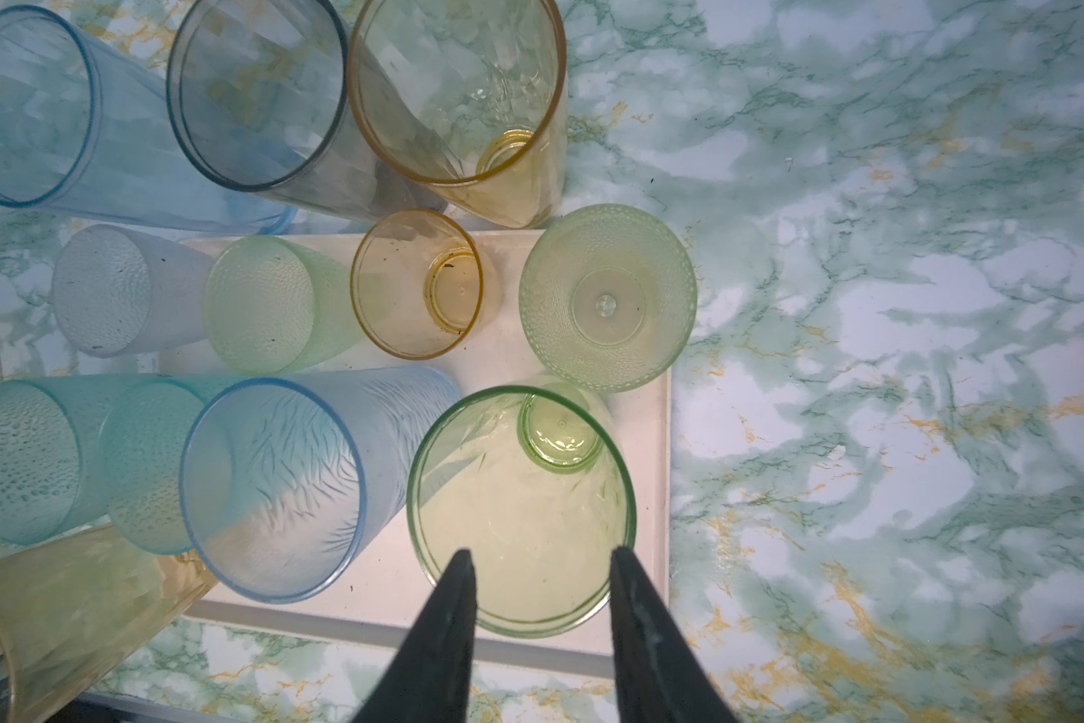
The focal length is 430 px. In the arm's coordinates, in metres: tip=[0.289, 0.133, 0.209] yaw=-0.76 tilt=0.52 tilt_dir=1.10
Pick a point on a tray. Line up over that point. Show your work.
Tray: pixel (365, 611)
Going straight down, the gripper lands at: (582, 414)
Error right in the picture: about -0.158 m
Error up in the picture: about -0.139 m
Picture right, in the arm's axes = (cos(yaw), sin(yaw)) = (cos(-0.76), sin(-0.76)) = (0.725, -0.689)
Picture up, in the arm's axes = (-sin(yaw), cos(yaw)) = (0.689, 0.725)
Move = error right * picture right + error up * picture up = -0.158 * (0.725, -0.689) + (-0.139) * (0.689, 0.725) = (-0.210, 0.008) m
Goal = tip + move = (0.289, 0.133) + (-0.210, 0.008) = (0.079, 0.141) m
Distance to move = sqrt((-0.210)^2 + 0.008^2) = 0.210 m
Lined up before the move (within 0.02 m)? 0.210 >= 0.02, so no
